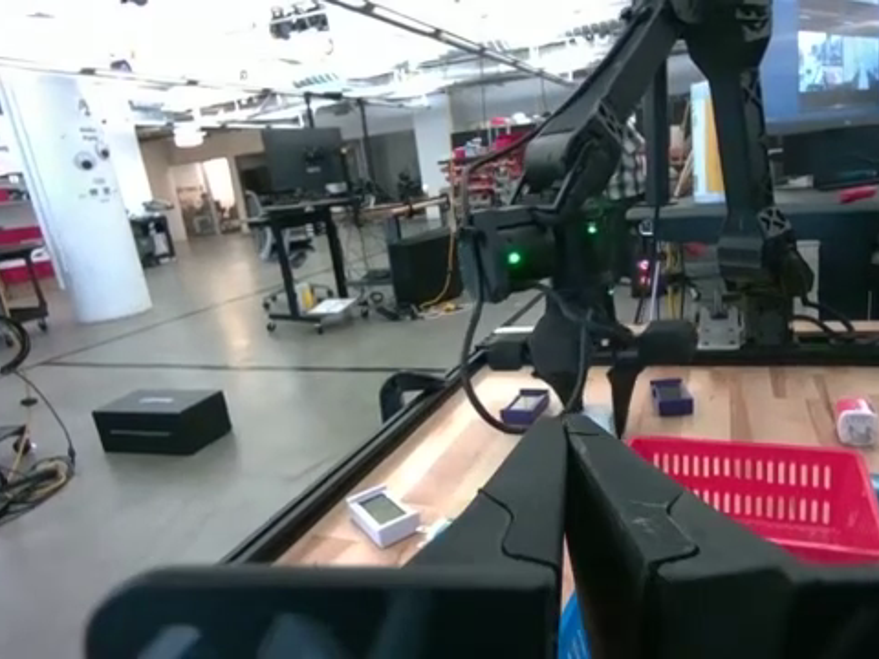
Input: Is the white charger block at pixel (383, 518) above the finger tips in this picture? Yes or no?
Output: No.
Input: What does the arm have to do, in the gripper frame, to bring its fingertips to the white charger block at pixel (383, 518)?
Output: 10.6 centimeters to the left, 22.9 centimeters down, 27.8 centimeters forward.
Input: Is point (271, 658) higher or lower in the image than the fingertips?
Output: Lower.
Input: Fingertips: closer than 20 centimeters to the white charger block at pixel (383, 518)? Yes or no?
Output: No.
